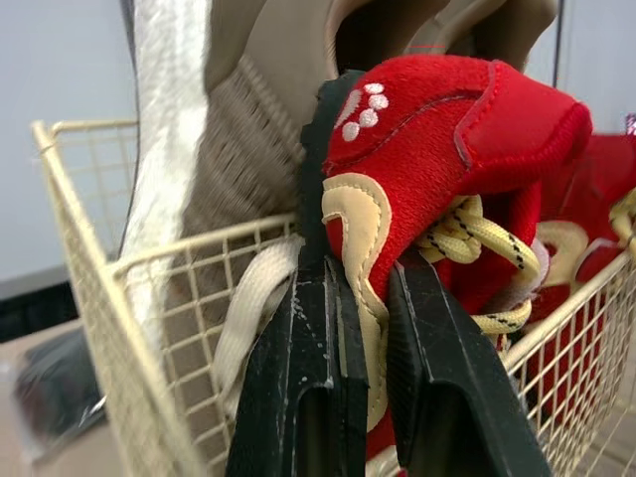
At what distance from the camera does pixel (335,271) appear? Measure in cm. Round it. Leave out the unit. 8
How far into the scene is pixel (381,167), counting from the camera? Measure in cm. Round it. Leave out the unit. 8
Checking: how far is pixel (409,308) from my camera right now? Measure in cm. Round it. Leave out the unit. 7
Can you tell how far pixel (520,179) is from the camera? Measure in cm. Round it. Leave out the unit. 8
